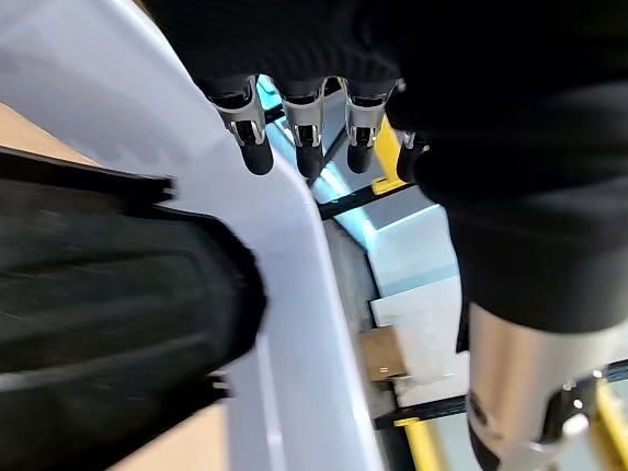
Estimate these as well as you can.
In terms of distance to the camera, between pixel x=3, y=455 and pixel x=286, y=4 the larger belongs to pixel x=3, y=455.
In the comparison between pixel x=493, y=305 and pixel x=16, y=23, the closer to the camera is pixel x=493, y=305.
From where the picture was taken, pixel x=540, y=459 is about 6.7cm away.
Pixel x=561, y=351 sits 5.7cm from the camera.
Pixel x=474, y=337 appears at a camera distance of 6.9cm.
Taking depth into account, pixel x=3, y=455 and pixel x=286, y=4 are 16.9cm apart.
